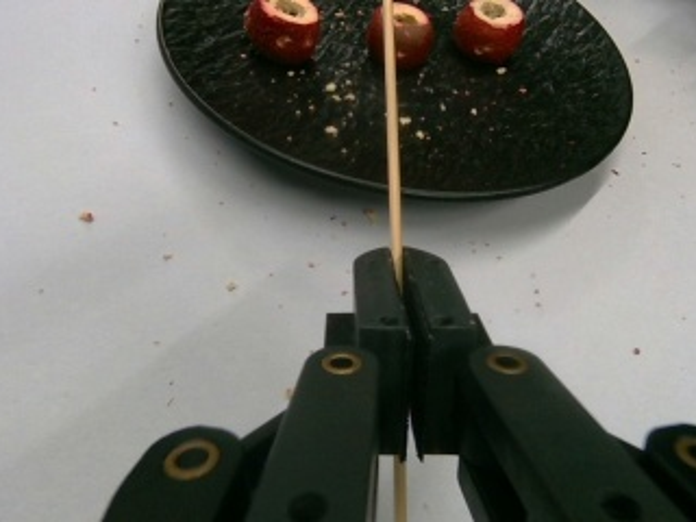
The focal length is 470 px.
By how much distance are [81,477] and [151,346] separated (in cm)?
3.6

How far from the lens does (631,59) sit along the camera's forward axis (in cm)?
26.3

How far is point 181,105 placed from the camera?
195mm

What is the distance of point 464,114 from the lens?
0.657ft

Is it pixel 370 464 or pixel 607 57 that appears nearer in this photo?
pixel 370 464

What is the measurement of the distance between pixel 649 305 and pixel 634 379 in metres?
0.032

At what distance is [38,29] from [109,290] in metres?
0.148

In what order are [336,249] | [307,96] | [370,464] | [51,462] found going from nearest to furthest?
[370,464]
[51,462]
[336,249]
[307,96]

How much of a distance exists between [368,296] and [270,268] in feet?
0.250

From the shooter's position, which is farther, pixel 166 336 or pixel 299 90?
pixel 299 90

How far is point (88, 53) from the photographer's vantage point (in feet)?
0.678

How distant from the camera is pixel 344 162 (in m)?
0.161

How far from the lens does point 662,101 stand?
24.3cm

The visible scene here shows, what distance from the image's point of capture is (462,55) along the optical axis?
22.8 centimetres

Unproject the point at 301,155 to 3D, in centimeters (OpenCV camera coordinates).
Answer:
(-1.6, -3.5, 15.7)

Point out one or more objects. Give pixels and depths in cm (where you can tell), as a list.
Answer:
- black plate (560,120): 19.7 cm
- thin wooden skewer (390,140)

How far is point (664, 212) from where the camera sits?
19.6 centimetres

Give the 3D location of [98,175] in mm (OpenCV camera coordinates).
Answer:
(-90, -31, 169)
